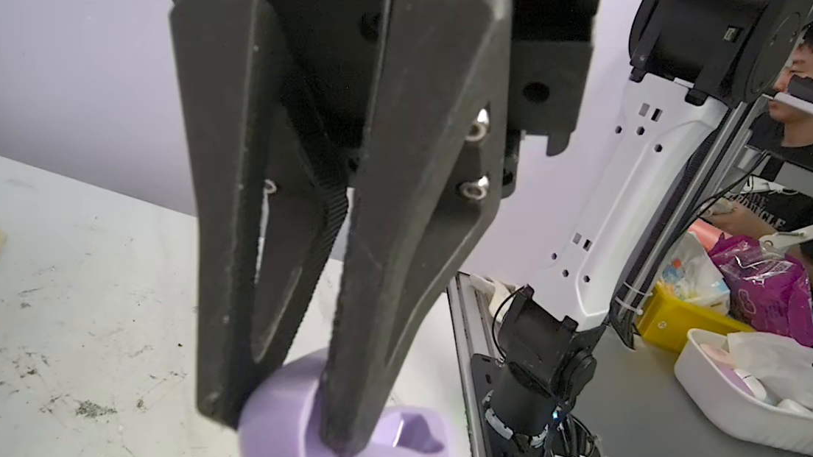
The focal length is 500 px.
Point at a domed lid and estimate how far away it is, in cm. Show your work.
Location: (277, 445)
Edge pixels: (240, 449), (321, 439)
Size in the image = √((321 − 240)² + (449 − 439)²) = 82 px
Physical size ≈ 1.4 cm
Depth = focal length × physical size / size in the image = 500 × 1.4 / 82 = 8.5 cm
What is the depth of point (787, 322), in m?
0.727
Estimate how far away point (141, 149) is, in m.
0.717
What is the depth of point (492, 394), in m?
0.536
